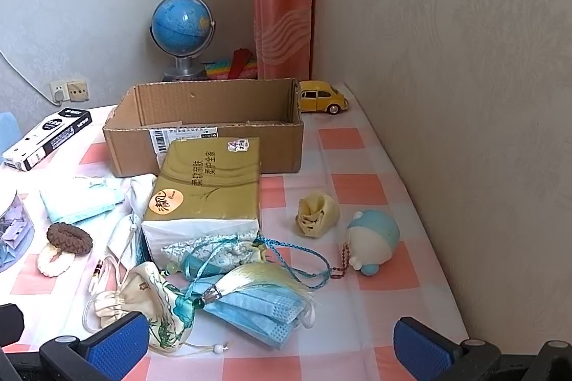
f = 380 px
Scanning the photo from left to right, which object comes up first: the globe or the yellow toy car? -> the globe
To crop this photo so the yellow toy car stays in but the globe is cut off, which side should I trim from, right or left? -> left
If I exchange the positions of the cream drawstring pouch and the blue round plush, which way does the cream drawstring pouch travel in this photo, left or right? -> right
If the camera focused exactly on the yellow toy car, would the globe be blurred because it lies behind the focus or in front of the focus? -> behind the focus
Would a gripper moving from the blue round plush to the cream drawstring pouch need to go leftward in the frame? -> yes
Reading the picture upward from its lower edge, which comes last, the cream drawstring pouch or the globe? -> the globe
